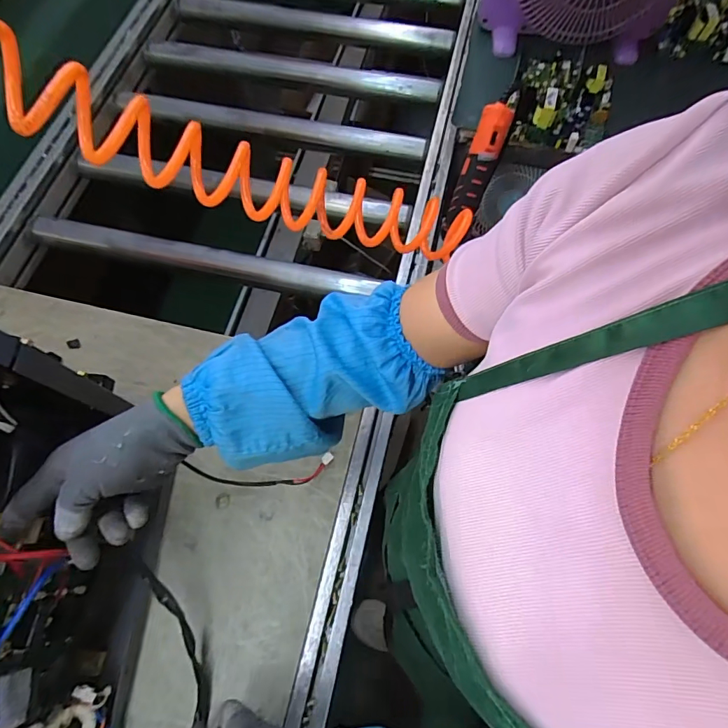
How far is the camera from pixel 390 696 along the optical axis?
1039mm

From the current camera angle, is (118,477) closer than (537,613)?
No

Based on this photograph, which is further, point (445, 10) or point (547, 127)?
point (445, 10)

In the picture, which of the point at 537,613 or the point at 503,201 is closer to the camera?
the point at 537,613

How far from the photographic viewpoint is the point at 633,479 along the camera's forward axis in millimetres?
175

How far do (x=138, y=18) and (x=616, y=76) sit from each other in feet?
2.881

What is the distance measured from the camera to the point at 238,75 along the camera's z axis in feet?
2.743

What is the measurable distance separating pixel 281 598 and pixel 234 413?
273mm

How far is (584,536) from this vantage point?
0.647 ft

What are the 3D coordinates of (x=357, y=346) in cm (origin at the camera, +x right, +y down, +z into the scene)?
(-0.5, -1.4, 35.9)

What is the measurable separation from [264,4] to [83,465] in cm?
92.1

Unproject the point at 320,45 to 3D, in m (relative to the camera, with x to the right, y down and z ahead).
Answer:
(-0.093, -0.687, 0.956)

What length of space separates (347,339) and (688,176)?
0.770ft

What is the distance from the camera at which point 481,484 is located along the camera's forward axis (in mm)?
240

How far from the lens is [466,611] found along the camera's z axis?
0.749ft

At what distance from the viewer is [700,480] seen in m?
0.165

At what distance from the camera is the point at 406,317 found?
0.340 m

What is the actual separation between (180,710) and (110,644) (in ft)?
0.334

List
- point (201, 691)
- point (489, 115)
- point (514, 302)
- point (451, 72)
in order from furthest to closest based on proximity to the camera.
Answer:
point (451, 72) > point (489, 115) > point (201, 691) > point (514, 302)

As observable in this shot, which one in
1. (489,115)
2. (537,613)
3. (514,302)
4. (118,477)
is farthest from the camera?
(489,115)

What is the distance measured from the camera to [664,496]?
17.0 centimetres

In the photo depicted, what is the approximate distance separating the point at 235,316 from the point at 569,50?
70.8cm

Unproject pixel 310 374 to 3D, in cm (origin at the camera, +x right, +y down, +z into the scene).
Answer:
(-4.3, 0.9, 35.6)
